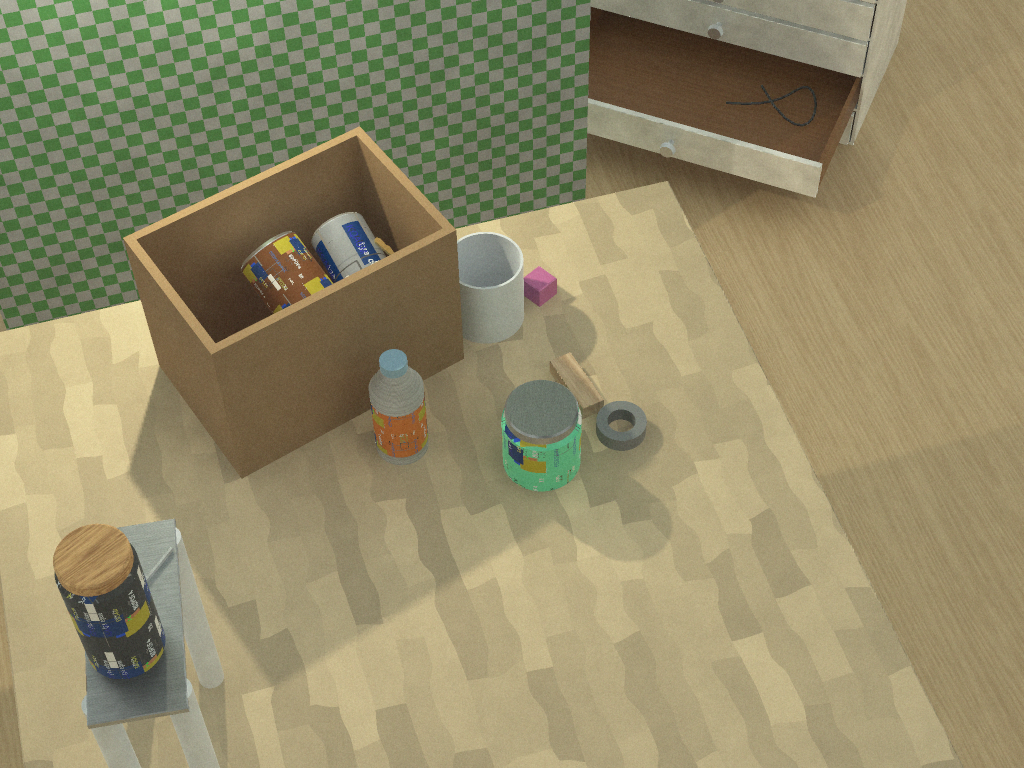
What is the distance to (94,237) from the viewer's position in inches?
96.12

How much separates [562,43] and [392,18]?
0.265 m

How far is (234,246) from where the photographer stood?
1923mm

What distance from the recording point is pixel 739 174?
2.922 m

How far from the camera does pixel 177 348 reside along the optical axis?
185.8 cm

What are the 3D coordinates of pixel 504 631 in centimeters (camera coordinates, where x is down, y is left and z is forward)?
(25.9, 0.8, 176.9)

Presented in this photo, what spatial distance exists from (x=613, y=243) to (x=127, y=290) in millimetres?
828

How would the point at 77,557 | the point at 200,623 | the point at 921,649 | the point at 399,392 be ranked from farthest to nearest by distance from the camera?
the point at 921,649, the point at 399,392, the point at 200,623, the point at 77,557

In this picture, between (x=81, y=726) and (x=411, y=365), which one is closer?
(x=81, y=726)

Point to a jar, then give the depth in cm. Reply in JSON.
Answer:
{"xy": [541, 435], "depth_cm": 180.0}

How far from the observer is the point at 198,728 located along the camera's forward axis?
1.478m

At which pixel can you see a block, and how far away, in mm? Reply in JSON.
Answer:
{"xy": [539, 286], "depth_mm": 2027}

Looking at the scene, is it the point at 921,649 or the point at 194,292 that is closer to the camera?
the point at 194,292

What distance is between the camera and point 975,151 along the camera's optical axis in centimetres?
308.0

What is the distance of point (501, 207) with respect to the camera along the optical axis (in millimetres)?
2642

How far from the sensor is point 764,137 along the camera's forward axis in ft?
9.785

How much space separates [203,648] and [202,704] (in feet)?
0.272

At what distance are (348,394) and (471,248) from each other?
0.788 feet

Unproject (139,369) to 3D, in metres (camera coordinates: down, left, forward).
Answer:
(-0.017, 0.440, 1.996)
